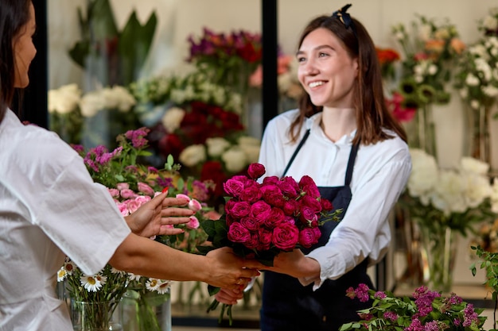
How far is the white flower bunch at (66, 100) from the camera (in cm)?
439.5
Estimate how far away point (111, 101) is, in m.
4.387
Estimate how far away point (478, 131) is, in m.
4.359
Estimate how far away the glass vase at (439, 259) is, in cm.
427.3
